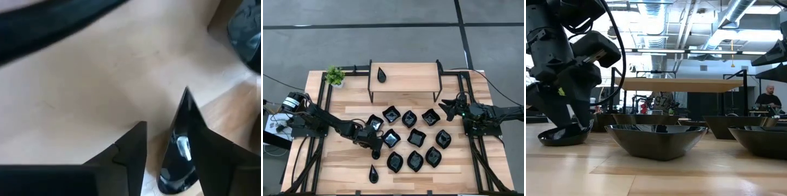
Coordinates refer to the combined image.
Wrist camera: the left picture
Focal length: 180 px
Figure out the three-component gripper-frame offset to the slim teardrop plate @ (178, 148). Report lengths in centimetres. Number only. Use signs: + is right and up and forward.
(0.6, -1.2, -0.1)
